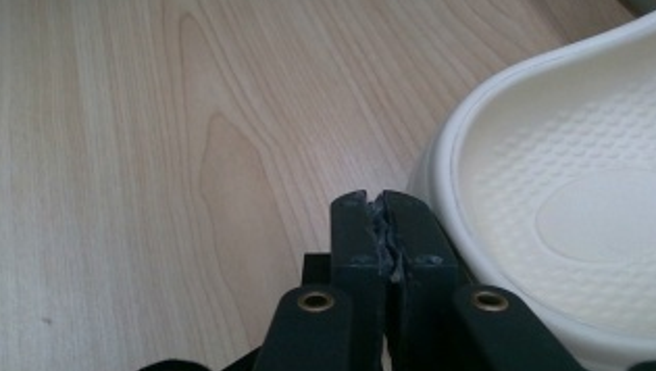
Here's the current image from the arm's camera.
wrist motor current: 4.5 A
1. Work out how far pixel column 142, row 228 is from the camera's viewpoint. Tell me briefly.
0.146 meters.
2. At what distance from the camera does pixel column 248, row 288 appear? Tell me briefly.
0.135 meters from the camera.
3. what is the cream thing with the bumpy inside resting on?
it's resting on a light wood-grain surface.
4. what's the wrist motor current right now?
the wrist motor current is 4.5 A.
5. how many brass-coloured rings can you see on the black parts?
there are two brass-coloured rings.
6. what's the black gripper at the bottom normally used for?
it's used for grabbing and holding things.
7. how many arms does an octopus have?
an octopus has eight arms.
